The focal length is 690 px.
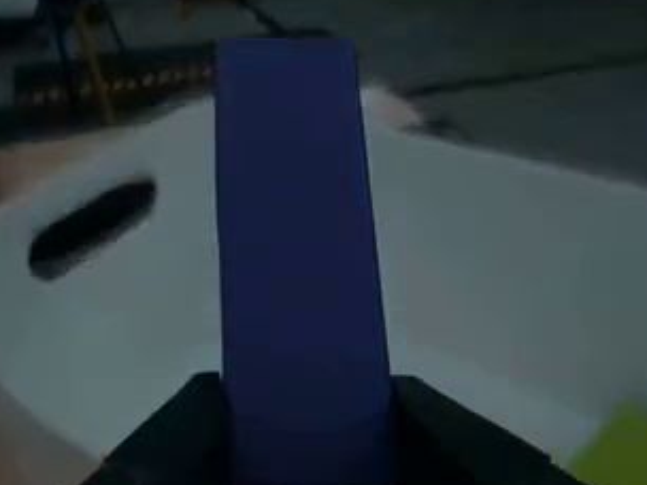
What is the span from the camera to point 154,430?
81mm

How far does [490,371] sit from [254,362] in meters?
0.16

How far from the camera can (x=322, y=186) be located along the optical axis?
0.10m

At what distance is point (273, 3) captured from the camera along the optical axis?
3.65m

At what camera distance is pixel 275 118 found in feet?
0.34

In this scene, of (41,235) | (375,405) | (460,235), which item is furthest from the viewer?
(460,235)

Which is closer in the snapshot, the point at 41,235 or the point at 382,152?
the point at 41,235

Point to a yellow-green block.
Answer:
[641,441]

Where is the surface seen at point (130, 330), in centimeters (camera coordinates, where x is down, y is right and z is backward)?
(2.8, -6.1, -21.2)

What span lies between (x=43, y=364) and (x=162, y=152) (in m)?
0.08

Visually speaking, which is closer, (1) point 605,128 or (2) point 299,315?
(2) point 299,315

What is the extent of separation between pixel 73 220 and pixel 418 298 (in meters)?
0.12

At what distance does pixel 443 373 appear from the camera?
0.774ft

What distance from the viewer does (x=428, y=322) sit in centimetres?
23.7

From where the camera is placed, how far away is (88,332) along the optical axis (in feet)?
0.65

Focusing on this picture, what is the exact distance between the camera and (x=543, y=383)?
0.737 ft

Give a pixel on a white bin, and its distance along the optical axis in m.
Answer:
(450, 330), 0.235 m

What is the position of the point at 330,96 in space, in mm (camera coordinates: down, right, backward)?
(-22, 1, -108)

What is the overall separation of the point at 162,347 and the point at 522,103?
101.49 inches
